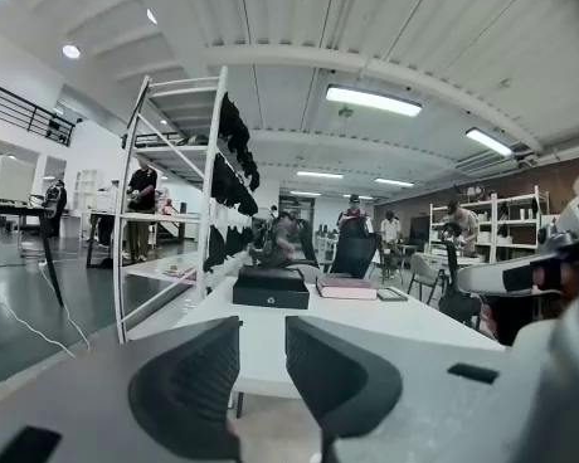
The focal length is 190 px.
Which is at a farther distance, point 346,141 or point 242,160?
point 346,141

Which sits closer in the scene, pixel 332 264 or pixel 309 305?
pixel 309 305

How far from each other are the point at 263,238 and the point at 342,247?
1.238m

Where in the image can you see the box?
(271, 287)

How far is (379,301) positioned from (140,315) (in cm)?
161.5

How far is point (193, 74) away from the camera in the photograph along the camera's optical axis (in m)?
1.566

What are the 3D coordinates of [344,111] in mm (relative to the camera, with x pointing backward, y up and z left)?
(-2106, 1474, -714)

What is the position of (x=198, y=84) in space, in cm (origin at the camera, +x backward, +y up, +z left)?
(-92.7, 94.1, 55.2)

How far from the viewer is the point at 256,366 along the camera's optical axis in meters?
0.291

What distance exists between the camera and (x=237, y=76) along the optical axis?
1894 mm

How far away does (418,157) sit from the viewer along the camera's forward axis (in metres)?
3.681

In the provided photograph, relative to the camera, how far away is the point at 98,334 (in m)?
0.738

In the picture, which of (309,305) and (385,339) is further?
(309,305)

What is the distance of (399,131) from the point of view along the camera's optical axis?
9.882 ft

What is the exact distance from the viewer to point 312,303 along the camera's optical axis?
627 mm

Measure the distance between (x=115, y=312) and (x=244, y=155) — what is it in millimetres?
1724

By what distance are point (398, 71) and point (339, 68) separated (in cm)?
63.3

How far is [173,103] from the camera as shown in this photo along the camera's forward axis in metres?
1.025
